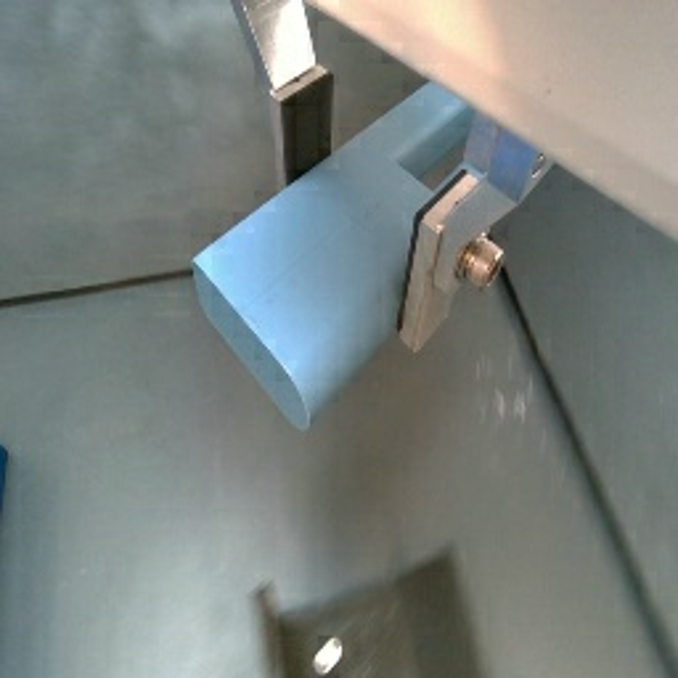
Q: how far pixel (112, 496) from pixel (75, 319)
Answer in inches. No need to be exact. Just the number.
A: 5
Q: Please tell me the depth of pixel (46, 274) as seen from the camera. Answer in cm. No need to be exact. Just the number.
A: 33
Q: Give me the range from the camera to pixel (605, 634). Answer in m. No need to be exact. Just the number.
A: 0.25
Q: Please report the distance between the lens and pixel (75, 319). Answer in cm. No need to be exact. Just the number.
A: 33
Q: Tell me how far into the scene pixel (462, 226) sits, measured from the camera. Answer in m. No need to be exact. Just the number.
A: 0.11
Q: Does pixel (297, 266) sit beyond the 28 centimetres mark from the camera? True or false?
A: False
